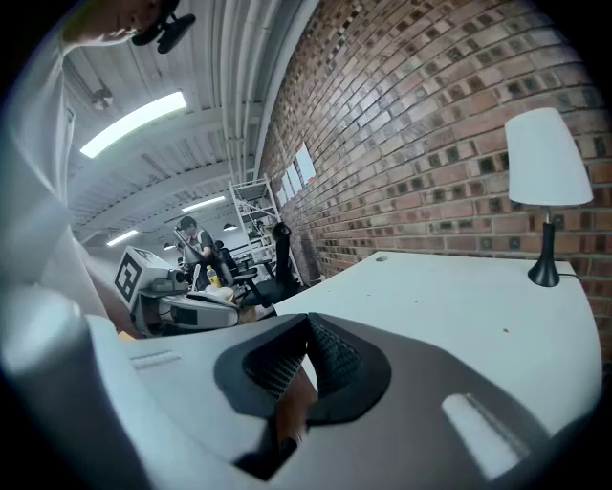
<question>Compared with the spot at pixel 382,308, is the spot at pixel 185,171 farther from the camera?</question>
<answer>Yes.</answer>
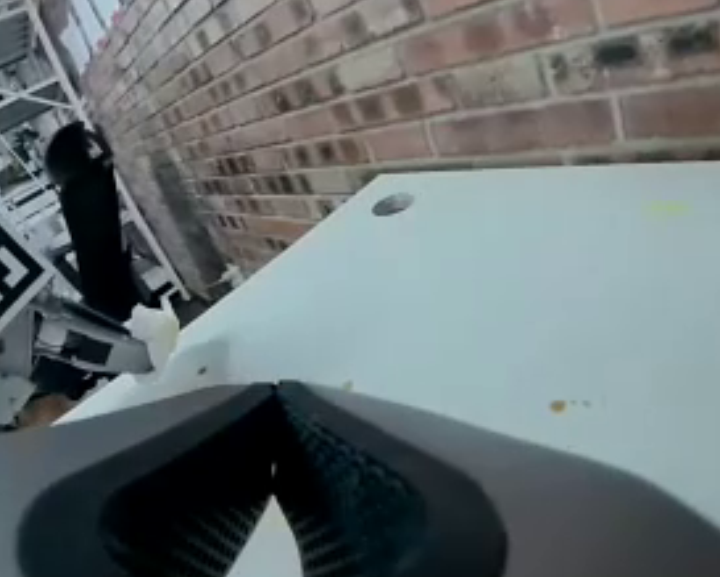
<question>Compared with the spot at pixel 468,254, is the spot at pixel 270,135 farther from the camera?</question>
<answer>Yes.</answer>
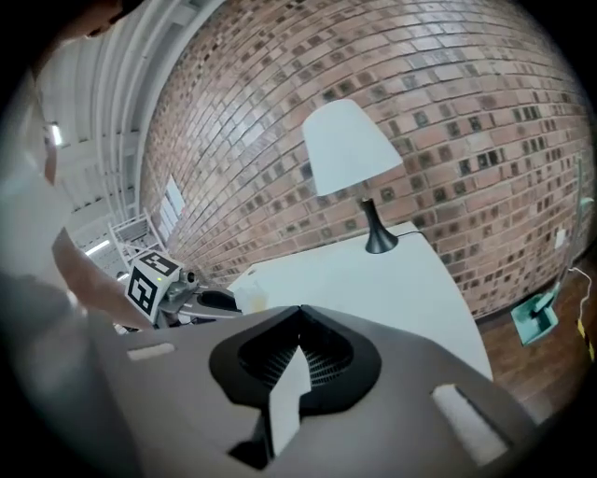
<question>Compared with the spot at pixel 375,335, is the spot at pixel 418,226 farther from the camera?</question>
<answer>Yes.</answer>
